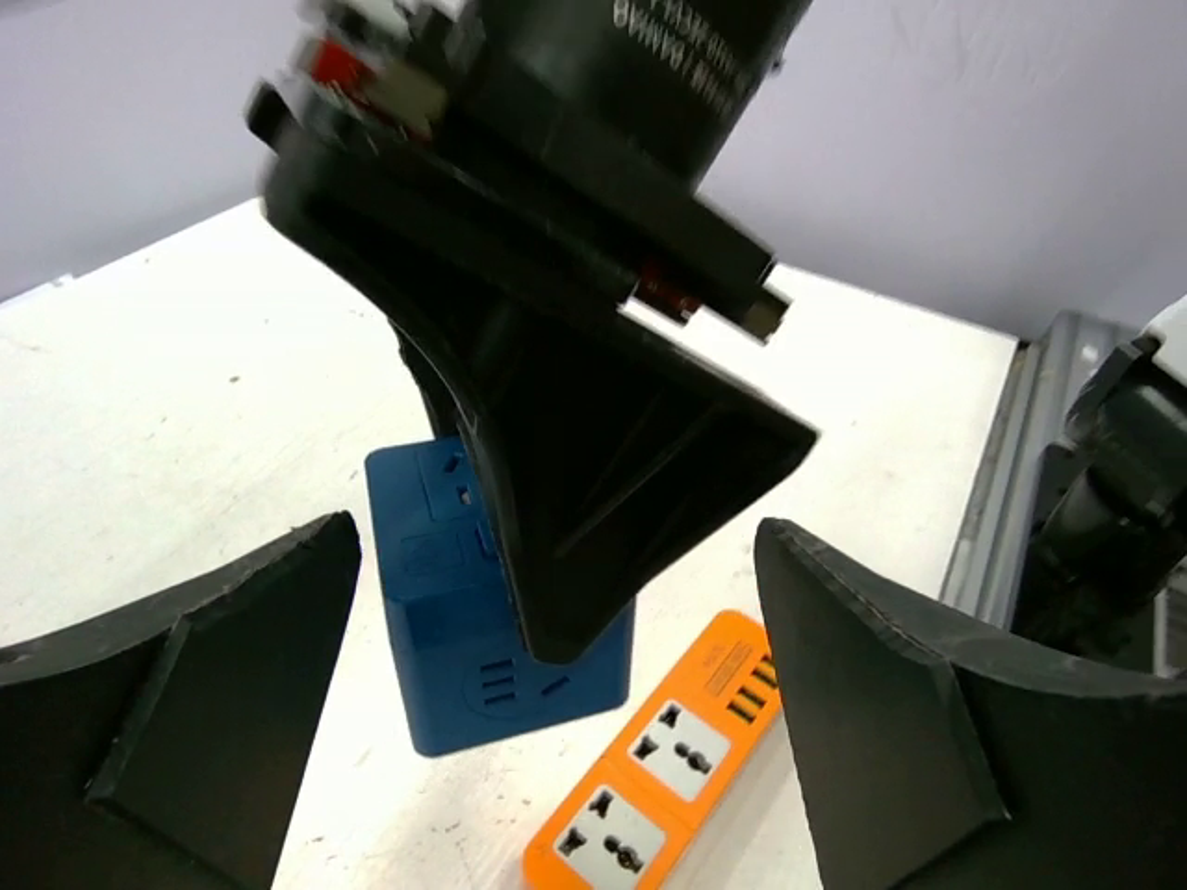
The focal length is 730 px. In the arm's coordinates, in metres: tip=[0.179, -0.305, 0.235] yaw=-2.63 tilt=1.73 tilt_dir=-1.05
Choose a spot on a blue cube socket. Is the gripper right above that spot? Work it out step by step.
Blue cube socket: at (475, 690)
Spot straight below the gripper: (553, 533)
Gap right in the picture: about -0.018 m
Gap up in the picture: about -0.011 m
Picture right, in the arm's axes = (cos(yaw), sin(yaw)) = (cos(-2.63), sin(-2.63)) = (-0.872, -0.490)
Picture up, in the arm's axes = (-sin(yaw), cos(yaw)) = (0.490, -0.872)
Move = gap right * picture right + gap up * picture up = -0.018 * (-0.872, -0.490) + (-0.011) * (0.490, -0.872) = (0.010, 0.018) m
Target = tip + move = (0.179, -0.305) + (0.010, 0.018) = (0.189, -0.287) m
Distance to move = sqrt(0.010^2 + 0.018^2) = 0.021 m
Lined up (within 0.02 m)? 0.021 >= 0.02, so no
